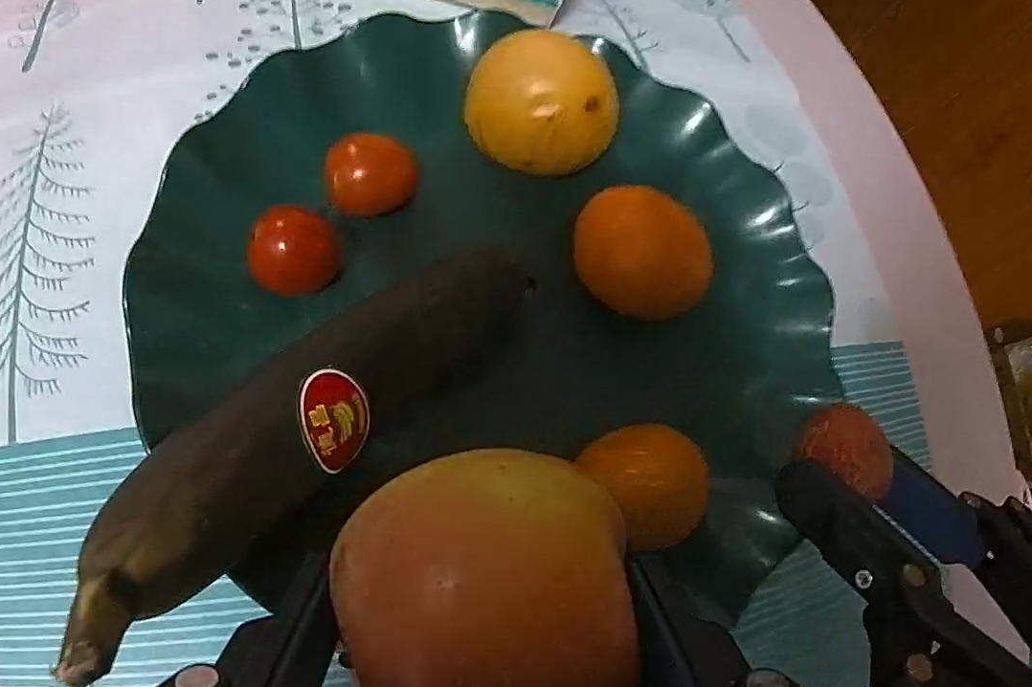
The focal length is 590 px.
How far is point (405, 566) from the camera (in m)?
0.085
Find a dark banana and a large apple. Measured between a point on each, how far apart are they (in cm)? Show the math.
Dark banana: pixel (286, 440), depth ~ 13.1 cm
Large apple: pixel (486, 624), depth ~ 7.9 cm
Difference in the image plane ~ 5.1 cm
Depth difference = 13.1 - 7.9 = 5.2 cm
Total distance = sqrt(difference in the image plane**2 + depth difference**2) = sqrt(5.1**2 + 5.2**2) = 7.3 cm
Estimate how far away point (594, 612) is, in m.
0.085
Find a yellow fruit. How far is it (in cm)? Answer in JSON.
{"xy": [540, 101], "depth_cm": 16.9}
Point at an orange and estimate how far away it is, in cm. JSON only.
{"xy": [642, 251], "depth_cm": 16.5}
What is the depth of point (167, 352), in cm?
14.8
